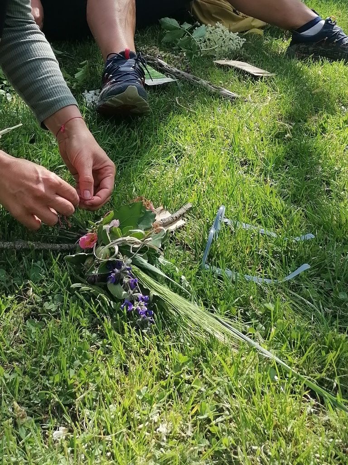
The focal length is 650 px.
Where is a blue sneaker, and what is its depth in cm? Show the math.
Location: (123, 85)
Opposite edges: (120, 114), (127, 49)
Size in the image = √((127 − 120)² + (114 − 49)²) = 65 px
Real size ≈ 13.2 cm
Distance from the camera = focal length × real size / size in the image = 650 × 13.2 / 65 = 132.0 cm
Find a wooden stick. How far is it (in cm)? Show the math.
Location: (190, 78)
Opposite edges: (146, 58), (237, 97)
Size in the image = √((237 − 146)² + (97 − 58)²) = 99 px
Real size ≈ 22.9 cm
Distance from the camera = focal length × real size / size in the image = 650 × 22.9 / 99 = 150.4 cm
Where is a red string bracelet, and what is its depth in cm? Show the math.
Location: (64, 125)
Opposite edges: (55, 134), (81, 116)
Size in the image = √((81 − 55)² + (134 − 116)²) = 32 px
Real size ≈ 5.1 cm
Distance from the camera = focal length × real size / size in the image = 650 × 5.1 / 32 = 103.6 cm
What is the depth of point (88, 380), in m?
0.873
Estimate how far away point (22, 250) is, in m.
1.022
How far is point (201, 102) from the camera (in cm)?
141.9
